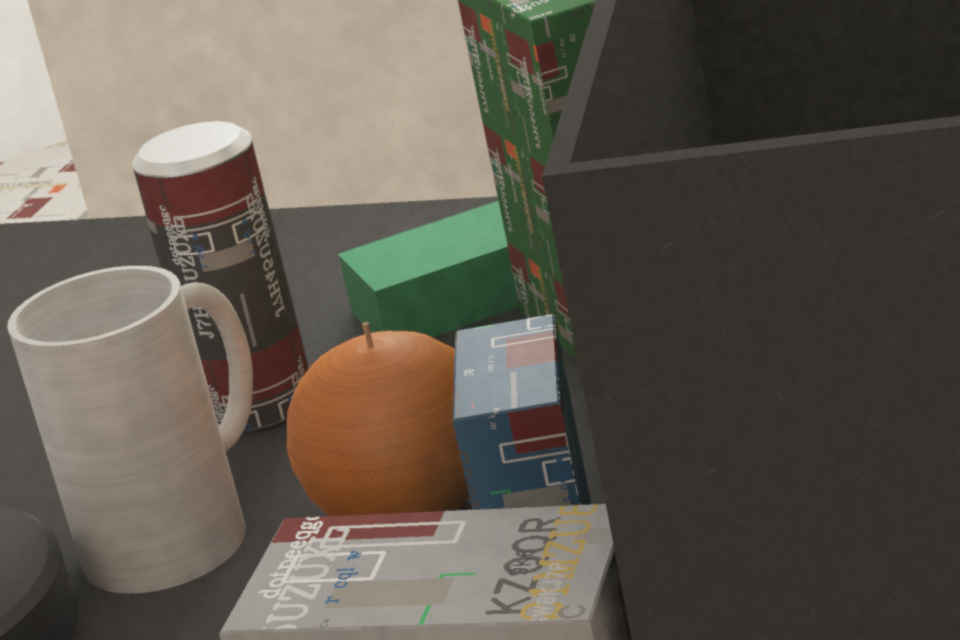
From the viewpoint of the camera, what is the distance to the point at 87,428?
0.901 m

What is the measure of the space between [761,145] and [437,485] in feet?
0.959

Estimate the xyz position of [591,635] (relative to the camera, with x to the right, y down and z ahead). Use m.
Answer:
(0.035, 0.098, 0.716)

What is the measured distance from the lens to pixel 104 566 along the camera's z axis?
36.73 inches

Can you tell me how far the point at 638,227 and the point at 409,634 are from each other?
159 mm

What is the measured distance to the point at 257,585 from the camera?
2.530 ft

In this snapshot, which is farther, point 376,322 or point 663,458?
point 376,322

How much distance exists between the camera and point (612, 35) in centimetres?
77.4

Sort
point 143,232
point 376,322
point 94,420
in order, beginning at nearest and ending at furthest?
point 94,420, point 376,322, point 143,232

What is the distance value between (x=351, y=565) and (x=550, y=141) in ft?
0.887

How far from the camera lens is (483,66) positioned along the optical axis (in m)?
1.030

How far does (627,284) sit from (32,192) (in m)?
3.026

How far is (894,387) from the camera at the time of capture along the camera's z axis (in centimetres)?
67.3

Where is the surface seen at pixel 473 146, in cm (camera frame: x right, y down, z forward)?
(-0.4, -11.2, 149.1)

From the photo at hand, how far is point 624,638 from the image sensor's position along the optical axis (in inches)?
29.74

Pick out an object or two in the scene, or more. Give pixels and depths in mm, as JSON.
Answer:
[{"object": "mug", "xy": [136, 422], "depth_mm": 902}, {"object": "can", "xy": [226, 255], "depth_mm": 1000}]

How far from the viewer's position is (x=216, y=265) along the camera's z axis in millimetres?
1001

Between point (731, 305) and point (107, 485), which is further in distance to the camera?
point (107, 485)
